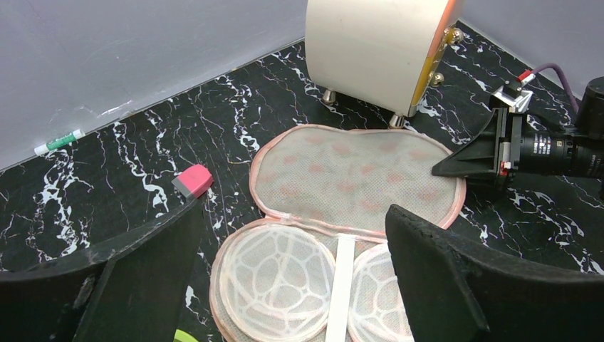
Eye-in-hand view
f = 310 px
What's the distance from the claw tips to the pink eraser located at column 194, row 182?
34.9 centimetres

